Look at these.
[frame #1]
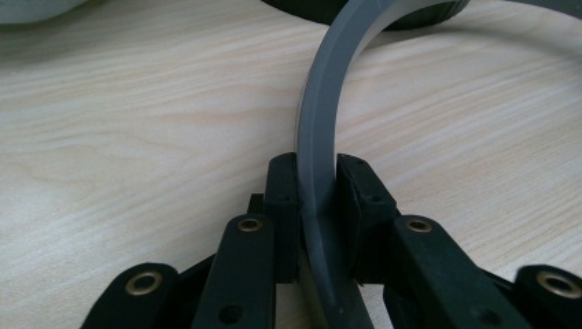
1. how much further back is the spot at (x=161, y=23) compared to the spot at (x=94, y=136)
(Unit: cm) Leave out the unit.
4.3
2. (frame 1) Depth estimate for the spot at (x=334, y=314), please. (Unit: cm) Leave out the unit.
7.3
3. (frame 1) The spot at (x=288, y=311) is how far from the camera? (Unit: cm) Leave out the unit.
8.0
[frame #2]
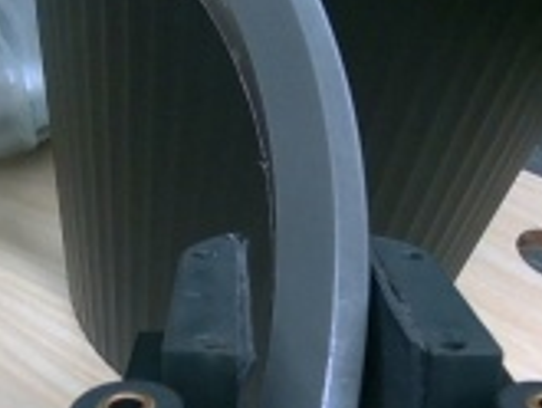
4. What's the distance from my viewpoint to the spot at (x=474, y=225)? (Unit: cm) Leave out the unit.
27.9
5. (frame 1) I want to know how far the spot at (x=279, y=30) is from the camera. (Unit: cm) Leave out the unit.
17.4
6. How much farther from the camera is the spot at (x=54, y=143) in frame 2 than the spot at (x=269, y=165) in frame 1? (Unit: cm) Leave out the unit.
19.8
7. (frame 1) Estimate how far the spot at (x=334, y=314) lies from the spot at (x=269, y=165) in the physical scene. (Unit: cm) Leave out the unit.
4.6
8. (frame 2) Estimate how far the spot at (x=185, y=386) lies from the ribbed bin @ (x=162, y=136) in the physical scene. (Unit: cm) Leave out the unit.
16.6
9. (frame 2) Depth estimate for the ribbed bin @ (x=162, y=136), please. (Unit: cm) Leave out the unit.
23.1
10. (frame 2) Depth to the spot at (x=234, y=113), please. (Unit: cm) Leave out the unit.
21.5
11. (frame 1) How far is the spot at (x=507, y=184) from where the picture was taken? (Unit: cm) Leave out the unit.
13.2
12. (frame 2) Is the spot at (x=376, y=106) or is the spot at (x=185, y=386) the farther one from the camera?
spot at (x=376, y=106)
